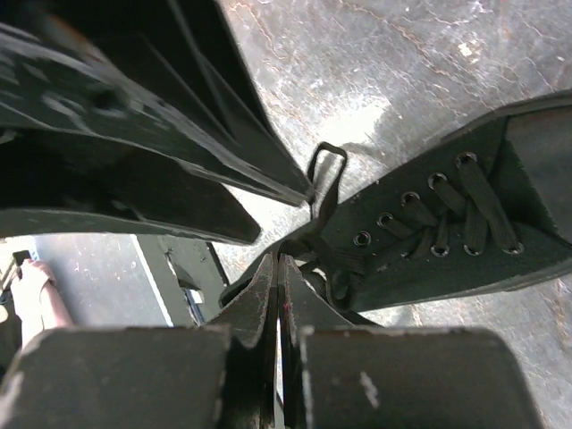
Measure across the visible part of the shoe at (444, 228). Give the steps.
Actual size: about 8.1 cm
Opposite edges: (425, 152), (461, 296)
Size in pixels = sqrt((461 - 425)^2 + (296 - 152)^2) = 148 px
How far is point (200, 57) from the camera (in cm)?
10.2
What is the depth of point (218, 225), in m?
0.140
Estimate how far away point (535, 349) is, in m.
0.201
